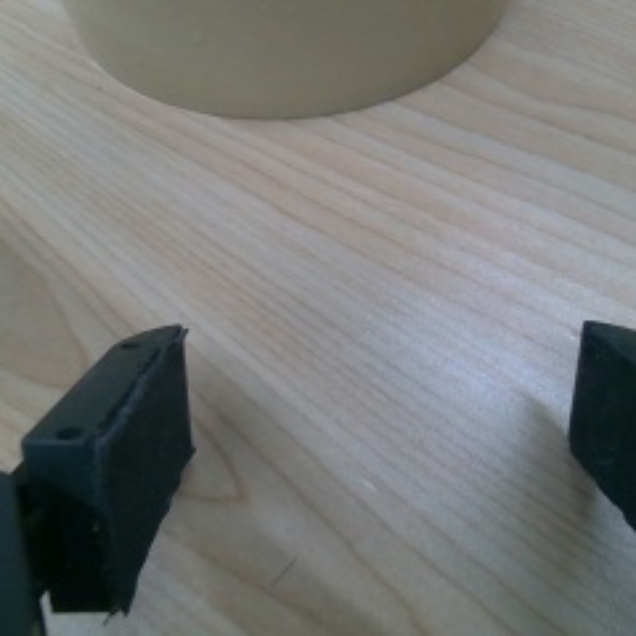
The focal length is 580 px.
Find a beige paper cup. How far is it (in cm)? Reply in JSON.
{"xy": [239, 59], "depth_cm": 12.9}
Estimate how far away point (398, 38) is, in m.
0.132
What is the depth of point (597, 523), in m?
0.098
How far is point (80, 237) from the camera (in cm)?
12.9
